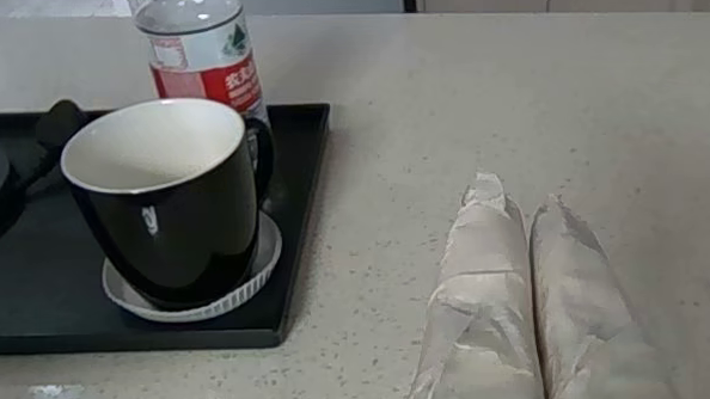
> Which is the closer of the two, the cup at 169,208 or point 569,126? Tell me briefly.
The cup at 169,208 is in front.
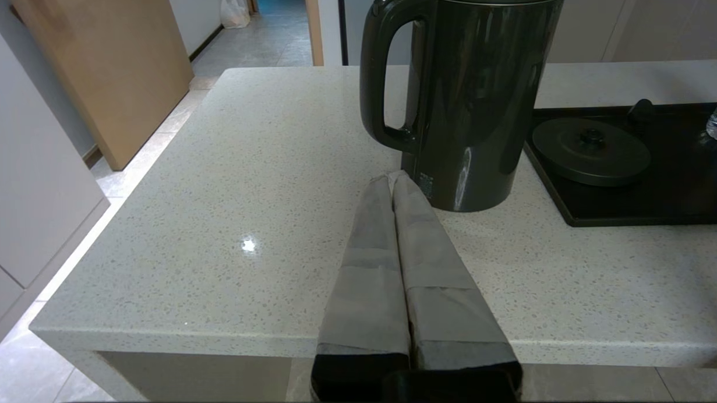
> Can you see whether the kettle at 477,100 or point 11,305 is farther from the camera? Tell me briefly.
That's point 11,305.
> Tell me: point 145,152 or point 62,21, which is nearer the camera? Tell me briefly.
Closer: point 62,21
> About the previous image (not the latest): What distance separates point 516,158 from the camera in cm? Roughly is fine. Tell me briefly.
It's 53 centimeters away.
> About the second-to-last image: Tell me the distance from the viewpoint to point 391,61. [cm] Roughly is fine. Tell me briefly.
Looks like 65 centimeters.
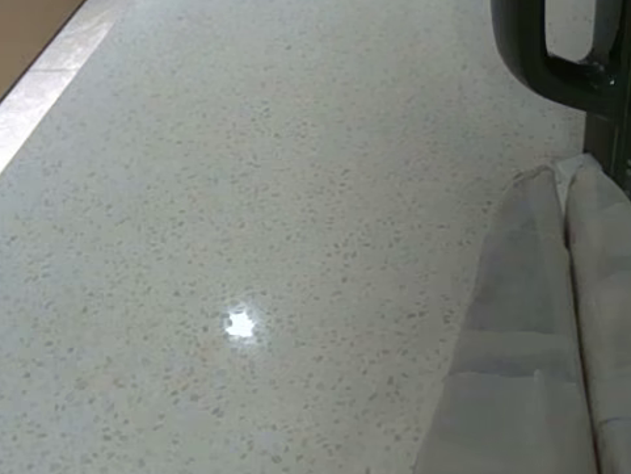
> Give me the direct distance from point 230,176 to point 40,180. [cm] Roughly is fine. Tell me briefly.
~12 centimeters
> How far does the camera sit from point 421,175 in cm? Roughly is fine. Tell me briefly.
Around 51 centimeters.
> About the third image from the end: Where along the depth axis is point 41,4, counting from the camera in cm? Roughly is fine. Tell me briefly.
344 centimeters or so.
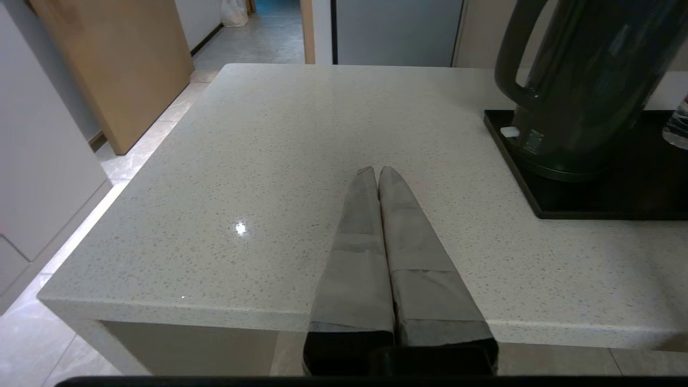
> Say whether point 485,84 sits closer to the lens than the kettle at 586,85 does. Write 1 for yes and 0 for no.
0
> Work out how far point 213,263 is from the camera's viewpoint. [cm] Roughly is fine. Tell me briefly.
Depth: 39 centimeters.
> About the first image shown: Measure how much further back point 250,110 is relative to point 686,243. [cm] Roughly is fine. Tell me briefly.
That's about 8 centimeters.
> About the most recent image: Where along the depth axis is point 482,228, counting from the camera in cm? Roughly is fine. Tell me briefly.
Estimated at 42 centimeters.
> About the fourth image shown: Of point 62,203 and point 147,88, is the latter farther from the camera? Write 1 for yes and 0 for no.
1
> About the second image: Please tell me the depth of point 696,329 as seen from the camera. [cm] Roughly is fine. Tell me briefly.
Roughly 33 centimeters.
